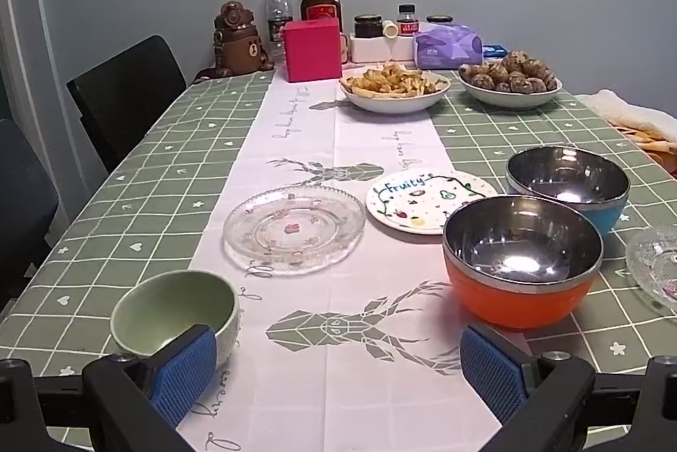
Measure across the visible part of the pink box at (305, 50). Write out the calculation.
True size ≈ 11.5 cm
Endpoints: (285, 52), (340, 47)
Apparent size = √((340 − 285)² + (52 − 47)²) = 55 px
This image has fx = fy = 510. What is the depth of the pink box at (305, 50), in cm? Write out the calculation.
Depth = focal length × true size ÷ apparent size = 510 × 11.5 ÷ 55 = 106.6 cm
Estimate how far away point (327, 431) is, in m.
0.311
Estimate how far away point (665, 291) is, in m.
0.390
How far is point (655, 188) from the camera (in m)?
0.548
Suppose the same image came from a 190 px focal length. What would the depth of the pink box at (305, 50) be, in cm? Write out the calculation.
Depth = focal length × true size ÷ apparent size = 190 × 11.5 ÷ 55 = 39.7 cm
